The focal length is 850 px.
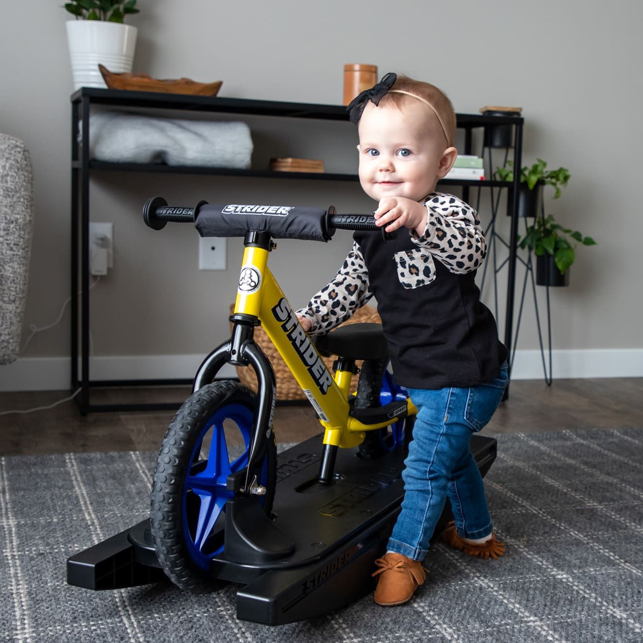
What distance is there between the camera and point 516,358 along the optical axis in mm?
2859

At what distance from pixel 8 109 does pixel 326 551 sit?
1728mm

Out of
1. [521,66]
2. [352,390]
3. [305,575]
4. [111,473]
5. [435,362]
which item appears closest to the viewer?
[305,575]

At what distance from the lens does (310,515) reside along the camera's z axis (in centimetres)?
123

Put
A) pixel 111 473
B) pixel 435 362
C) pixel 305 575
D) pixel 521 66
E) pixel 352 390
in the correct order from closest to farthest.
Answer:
pixel 305 575 → pixel 435 362 → pixel 111 473 → pixel 352 390 → pixel 521 66

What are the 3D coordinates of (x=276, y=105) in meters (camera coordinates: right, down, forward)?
(-0.12, -0.57, 2.24)

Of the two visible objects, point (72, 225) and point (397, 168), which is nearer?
point (397, 168)

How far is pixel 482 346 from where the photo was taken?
1.26m

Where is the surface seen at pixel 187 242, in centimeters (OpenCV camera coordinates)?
(-40, -24, 253)

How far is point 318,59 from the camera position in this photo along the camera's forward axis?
2.56 m

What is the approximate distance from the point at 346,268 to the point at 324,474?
332 millimetres

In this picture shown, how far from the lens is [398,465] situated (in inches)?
57.5

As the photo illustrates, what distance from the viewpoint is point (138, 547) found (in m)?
1.12

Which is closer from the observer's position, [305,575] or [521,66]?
[305,575]

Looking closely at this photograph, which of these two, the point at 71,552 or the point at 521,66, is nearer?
the point at 71,552

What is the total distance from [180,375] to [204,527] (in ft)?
4.80

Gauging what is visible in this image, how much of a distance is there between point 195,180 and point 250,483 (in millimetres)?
1532

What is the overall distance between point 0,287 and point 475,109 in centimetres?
164

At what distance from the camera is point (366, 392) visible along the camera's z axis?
145cm

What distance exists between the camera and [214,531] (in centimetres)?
114

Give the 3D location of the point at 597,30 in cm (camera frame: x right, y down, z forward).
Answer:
(92, -97, 284)

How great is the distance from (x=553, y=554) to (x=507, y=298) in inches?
49.3

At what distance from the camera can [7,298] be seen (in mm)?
1771
